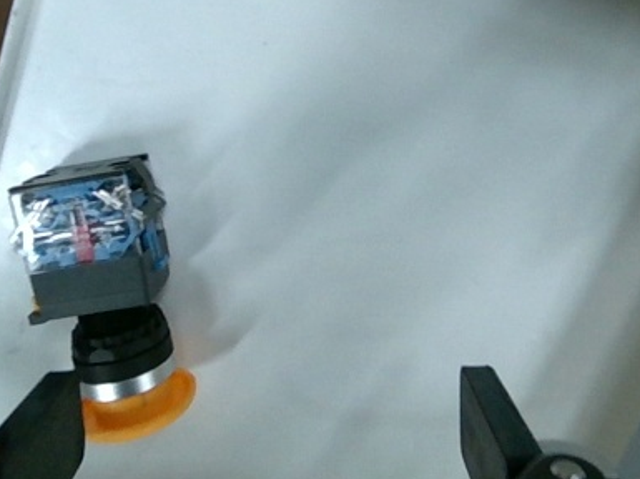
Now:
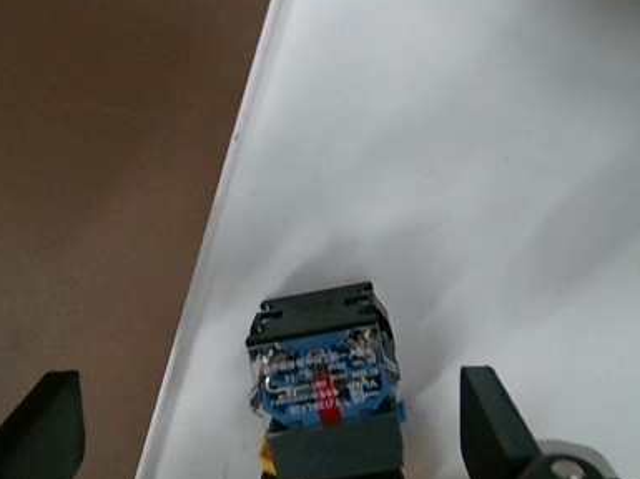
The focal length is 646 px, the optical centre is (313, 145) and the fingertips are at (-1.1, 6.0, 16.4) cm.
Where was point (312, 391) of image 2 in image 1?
[68, 235]
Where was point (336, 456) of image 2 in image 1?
[91, 293]
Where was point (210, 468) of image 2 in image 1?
[8, 322]
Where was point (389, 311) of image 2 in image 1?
[159, 178]
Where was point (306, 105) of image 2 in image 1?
out of view
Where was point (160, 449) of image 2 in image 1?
out of view
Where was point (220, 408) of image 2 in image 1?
[13, 263]
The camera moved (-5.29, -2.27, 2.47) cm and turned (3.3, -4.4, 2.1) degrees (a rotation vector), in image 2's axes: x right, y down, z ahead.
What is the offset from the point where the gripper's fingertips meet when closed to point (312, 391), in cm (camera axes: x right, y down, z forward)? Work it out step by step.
Match in image 1: (68, 235)
Lens distortion: small
Corrected for the turn = (68, 235) rotated by (-3.3, 4.4, -2.1) degrees = (125, 278)
Disparity in x = 125 - 312 = -187 px
Pixels from centre = 125 - 313 = -188 px
Depth = (focal length × move right - pixels from centre × move ahead) / disparity = (646 × (-5.29) - (-188) × 2.47) / (-187) = (-3417.34 - (-464.36)) / (-187) = -2952.98 / (-187) = 15.8 cm
Right of the camera = (x - centre x) × depth / focal length = (312 - 313) × 15.8 / 646 = 0.0 cm
Down from the camera = (y - centre y) × depth / focal length = (391 - 145) × 15.8 / 646 = 6.0 cm
Offset = (right, down, depth) - fingertips = (0.0, 6.0, 15.8) - (-1.1, 6.0, 16.4) = (1.1, 0.0, -0.6) cm
Is that point where the fingertips would close? yes
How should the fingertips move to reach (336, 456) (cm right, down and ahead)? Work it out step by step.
Match in image 1: (91, 293)
Lens distortion: small
Corrected for the turn = (91, 293) rotated by (-3.3, 4.4, -2.1) degrees = (148, 336)
Disparity in x = 148 - 336 = -188 px
Pixels from centre = 148 - 313 = -165 px
Depth = (focal length × move right - pixels from centre × move ahead) / disparity = (646 × (-5.29) - (-165) × 2.47) / (-188) = (-3417.34 - (-407.55)) / (-188) = -3009.79 / (-188) = 16.0 cm
Right of the camera = (x - centre x) × depth / focal length = (336 - 313) × 16.0 / 646 = 0.6 cm
Down from the camera = (y - centre y) × depth / focal length = (456 - 145) × 16.0 / 646 = 7.7 cm
Offset = (right, down, depth) - fingertips = (0.6, 7.7, 16.0) - (-1.1, 6.0, 16.4) = (1.7, 1.7, -0.4) cm
Is that point where the fingertips would close? maybe
